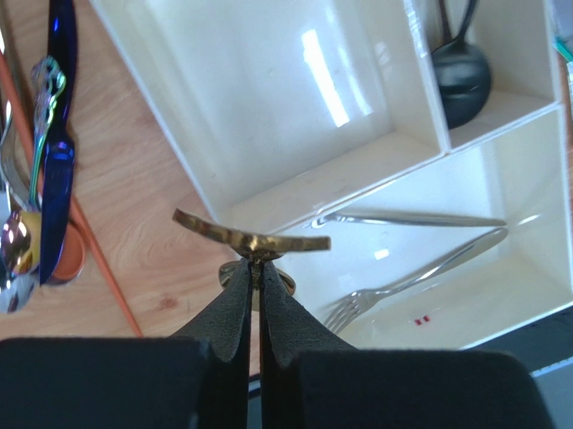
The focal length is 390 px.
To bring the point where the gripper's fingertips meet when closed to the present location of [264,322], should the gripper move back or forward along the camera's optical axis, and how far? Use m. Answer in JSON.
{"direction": "back", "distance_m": 0.061}

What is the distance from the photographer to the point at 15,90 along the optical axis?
0.241 meters

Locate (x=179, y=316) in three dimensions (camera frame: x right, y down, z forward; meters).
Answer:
(-0.099, 0.095, 0.350)

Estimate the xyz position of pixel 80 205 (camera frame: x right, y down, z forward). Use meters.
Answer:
(-0.162, -0.007, 0.293)

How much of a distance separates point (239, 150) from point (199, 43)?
8.0 centimetres

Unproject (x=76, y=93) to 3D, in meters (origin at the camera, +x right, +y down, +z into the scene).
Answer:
(-0.148, -0.085, 0.261)

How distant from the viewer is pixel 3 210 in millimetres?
274

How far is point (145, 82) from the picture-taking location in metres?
0.230

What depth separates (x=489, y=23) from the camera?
0.268m

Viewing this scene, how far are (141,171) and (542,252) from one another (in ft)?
1.082

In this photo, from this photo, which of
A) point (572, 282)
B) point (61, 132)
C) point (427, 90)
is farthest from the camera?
point (572, 282)

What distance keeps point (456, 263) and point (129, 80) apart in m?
0.311

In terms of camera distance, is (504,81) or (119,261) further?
(119,261)

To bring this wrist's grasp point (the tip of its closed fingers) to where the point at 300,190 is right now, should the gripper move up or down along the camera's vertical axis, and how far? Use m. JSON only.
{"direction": "up", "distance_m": 0.038}

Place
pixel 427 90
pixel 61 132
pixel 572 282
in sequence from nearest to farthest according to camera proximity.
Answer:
pixel 427 90 < pixel 61 132 < pixel 572 282

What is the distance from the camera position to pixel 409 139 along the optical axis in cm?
28.4

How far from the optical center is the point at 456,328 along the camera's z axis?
0.326 metres

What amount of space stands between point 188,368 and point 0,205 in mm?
316

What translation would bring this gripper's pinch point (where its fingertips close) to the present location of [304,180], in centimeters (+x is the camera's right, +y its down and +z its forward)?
(2.4, -4.6, 15.1)

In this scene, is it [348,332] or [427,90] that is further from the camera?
[348,332]

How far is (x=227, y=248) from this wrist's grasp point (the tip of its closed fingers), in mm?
187

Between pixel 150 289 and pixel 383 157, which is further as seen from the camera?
pixel 150 289

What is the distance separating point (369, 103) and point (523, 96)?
0.099 meters

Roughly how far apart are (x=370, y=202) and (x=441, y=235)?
0.258ft

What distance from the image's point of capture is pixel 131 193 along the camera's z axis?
0.297 meters

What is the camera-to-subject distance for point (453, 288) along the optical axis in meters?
0.355

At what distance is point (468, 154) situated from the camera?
330mm
